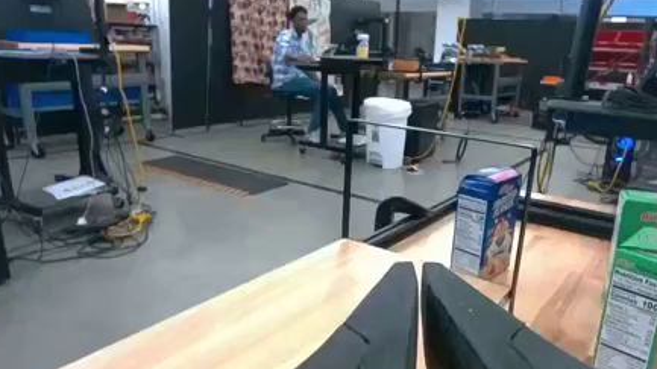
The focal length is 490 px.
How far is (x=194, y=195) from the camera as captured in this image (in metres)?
3.706

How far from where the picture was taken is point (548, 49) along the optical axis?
17.071ft

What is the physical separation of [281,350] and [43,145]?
4688 millimetres

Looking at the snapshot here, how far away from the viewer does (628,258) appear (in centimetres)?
33.5

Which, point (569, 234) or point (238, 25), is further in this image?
point (238, 25)

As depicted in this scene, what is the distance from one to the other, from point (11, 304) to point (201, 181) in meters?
1.978

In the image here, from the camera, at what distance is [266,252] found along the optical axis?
272.7cm

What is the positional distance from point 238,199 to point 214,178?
23.30 inches

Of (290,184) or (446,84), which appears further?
(446,84)

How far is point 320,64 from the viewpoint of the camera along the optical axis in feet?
15.088

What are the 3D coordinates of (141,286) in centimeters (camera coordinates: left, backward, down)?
(85.7, -234.3, 47.2)

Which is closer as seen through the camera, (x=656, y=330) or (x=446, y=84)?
(x=656, y=330)

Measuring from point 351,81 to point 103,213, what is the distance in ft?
8.684

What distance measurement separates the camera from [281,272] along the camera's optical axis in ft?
1.543

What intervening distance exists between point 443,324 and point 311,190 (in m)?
3.755

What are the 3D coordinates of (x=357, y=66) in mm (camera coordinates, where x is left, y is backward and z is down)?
(-273, -4535, -1084)

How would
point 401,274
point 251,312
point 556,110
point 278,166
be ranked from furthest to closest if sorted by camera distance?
point 278,166
point 556,110
point 251,312
point 401,274

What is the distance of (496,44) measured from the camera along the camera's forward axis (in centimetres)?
538.1

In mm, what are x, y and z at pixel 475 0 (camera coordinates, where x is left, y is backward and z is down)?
(-1638, -5365, -2040)

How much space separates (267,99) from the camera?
625.6 centimetres

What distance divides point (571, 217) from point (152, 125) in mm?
5481

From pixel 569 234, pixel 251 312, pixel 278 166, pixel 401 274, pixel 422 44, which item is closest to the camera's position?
pixel 401 274

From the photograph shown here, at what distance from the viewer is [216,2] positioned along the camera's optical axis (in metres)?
5.570
